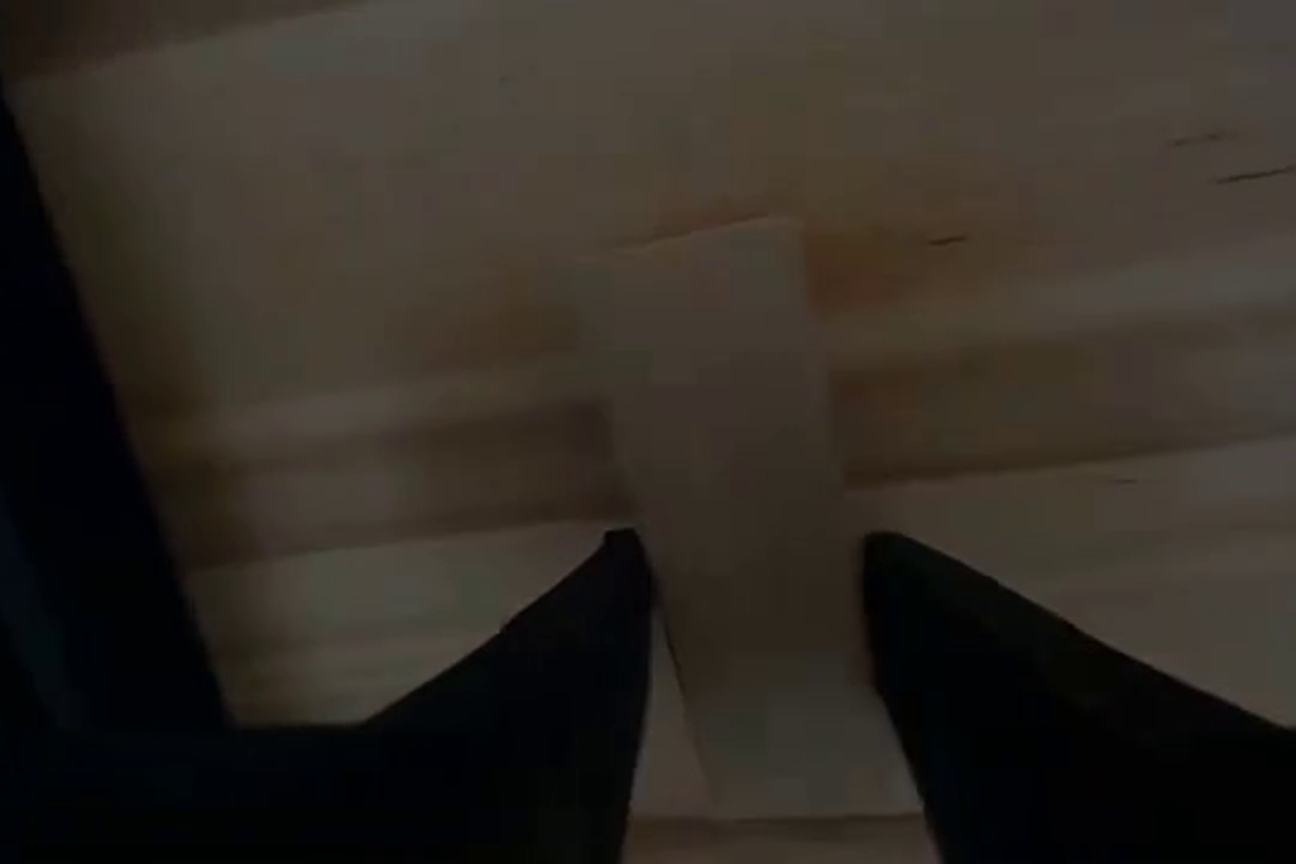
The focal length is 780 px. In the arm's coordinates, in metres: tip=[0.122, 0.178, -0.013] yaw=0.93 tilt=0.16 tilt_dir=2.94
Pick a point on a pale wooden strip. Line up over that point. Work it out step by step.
Pale wooden strip: at (726, 519)
Going straight down, the gripper lands at: (768, 574)
Offset right in the image ≈ -0.005 m
Offset up in the image ≈ 0.011 m
Image right, in the arm's axes = (cos(yaw), sin(yaw)) = (cos(0.93), sin(0.93)) = (0.598, 0.802)
Image up, in the arm's axes = (-sin(yaw), cos(yaw)) = (-0.802, 0.598)
Move = offset right × image right + offset up × image up = -0.005 × (0.598, 0.802) + 0.011 × (-0.802, 0.598) = (-0.012, 0.003) m
Goal = tip + move = (0.122, 0.178) + (-0.012, 0.003) = (0.110, 0.181) m
Distance to move = √((-0.012)² + 0.003²) = 0.012 m
Lined up before the move (within 0.02 m)? 0.012 < 0.02, so yes
